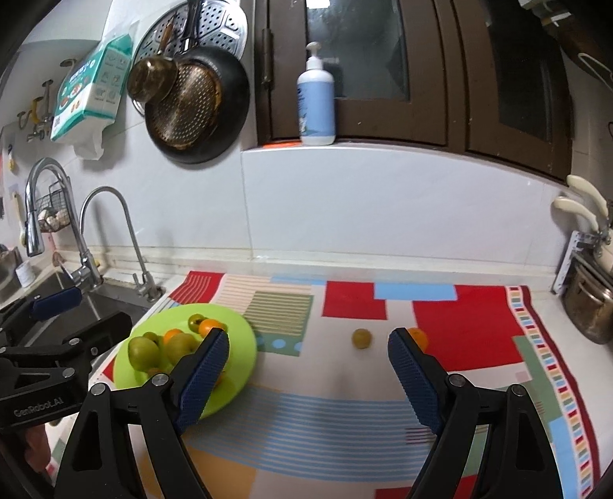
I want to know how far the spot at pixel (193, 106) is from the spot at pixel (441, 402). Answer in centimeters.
The vector from the spot at pixel (193, 106) to the spot at pixel (441, 402) has a length of 44.8 centimetres.
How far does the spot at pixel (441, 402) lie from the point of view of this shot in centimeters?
The camera is separated from the spot at pixel (441, 402) by 5.9 centimetres.
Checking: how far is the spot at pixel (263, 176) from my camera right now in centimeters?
Looking through the camera, the spot at pixel (263, 176) is about 40.0 centimetres away.
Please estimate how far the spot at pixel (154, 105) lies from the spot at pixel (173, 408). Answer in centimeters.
In the real scene, the spot at pixel (154, 105) and the spot at pixel (173, 408) are separated by 47.0 centimetres, point to point.
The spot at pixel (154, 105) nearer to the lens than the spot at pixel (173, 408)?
No
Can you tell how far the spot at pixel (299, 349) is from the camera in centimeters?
From the lens, the spot at pixel (299, 349) is about 31.2 centimetres away.
